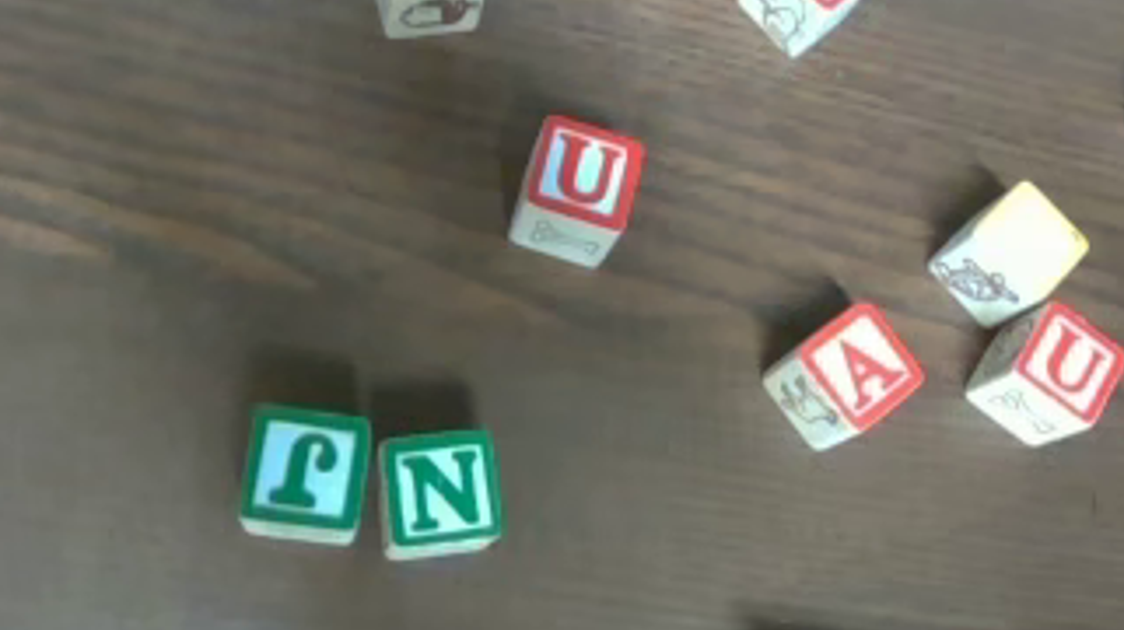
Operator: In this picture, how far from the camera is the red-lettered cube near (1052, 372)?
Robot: About 34.4 centimetres
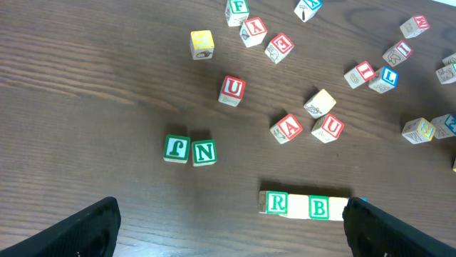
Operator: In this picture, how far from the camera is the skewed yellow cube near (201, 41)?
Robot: About 33.9 centimetres
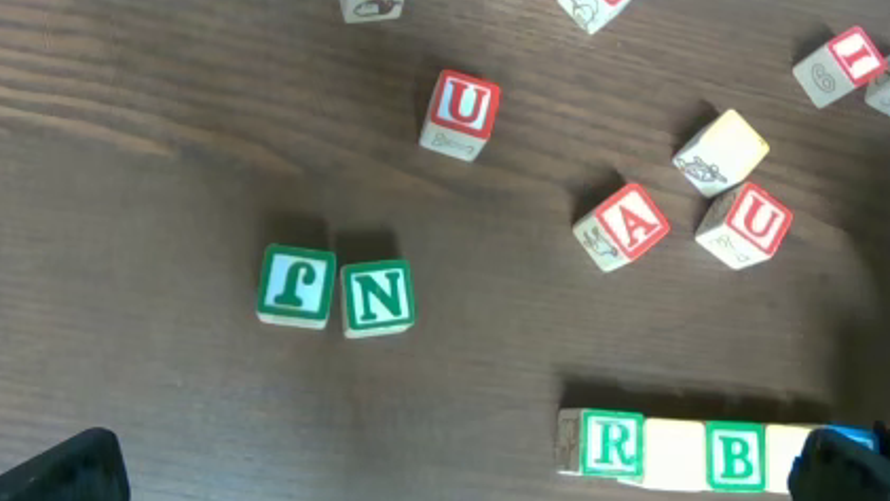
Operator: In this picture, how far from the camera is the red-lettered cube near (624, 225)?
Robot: About 33.1 centimetres
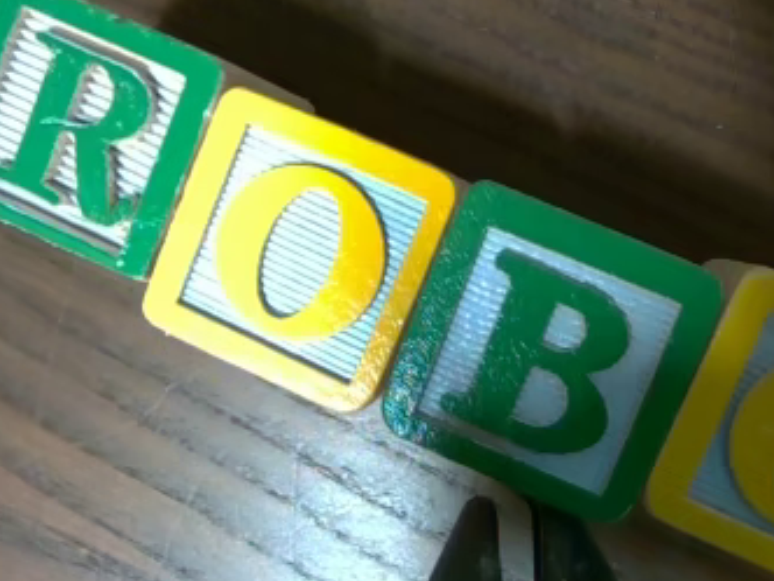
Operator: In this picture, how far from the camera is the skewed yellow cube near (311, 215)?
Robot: About 8.5 centimetres
